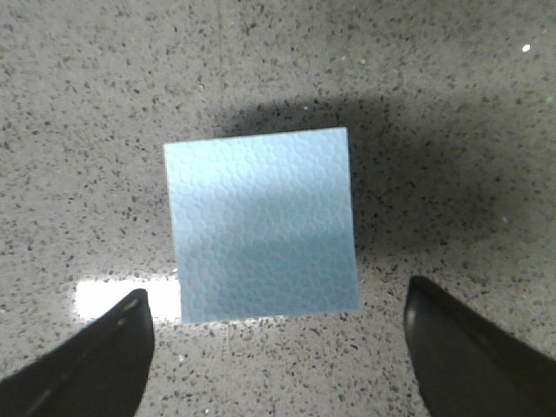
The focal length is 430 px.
Prompt: What's the grasp width for the pale blue block at pixel column 262, row 226, in cm? Reply in plain English.
Response: A grasp on the pale blue block at pixel column 262, row 226 requires a jaw opening of about 6.0 cm.

Prompt: Which is the far one, the table at pixel column 452, row 78 or the pale blue block at pixel column 262, row 226? Reply in plain English.
Response: Between the table at pixel column 452, row 78 and the pale blue block at pixel column 262, row 226, the one lying at greater depth is the table.

Prompt: How much distance lies between the pale blue block at pixel column 262, row 226 and the table at pixel column 452, row 78, point to point, in cm? Reply in plain English.
Response: Measured in 3D, the distance from the pale blue block at pixel column 262, row 226 to the table at pixel column 452, row 78 is 11.7 cm.

